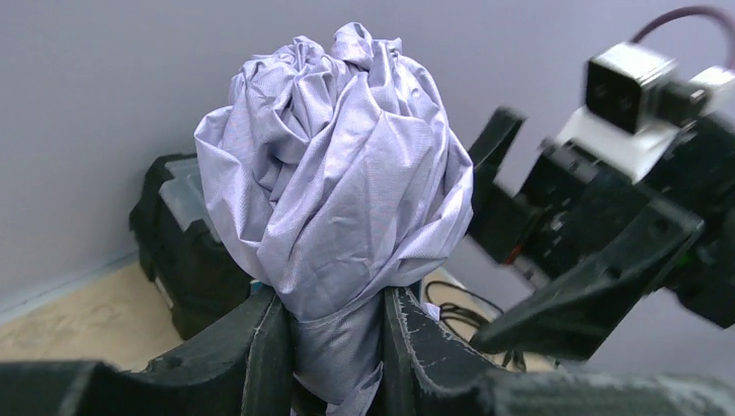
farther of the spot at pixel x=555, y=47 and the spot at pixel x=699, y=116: spot at pixel x=555, y=47
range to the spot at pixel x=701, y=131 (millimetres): 261
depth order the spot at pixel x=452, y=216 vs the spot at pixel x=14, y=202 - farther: spot at pixel x=14, y=202
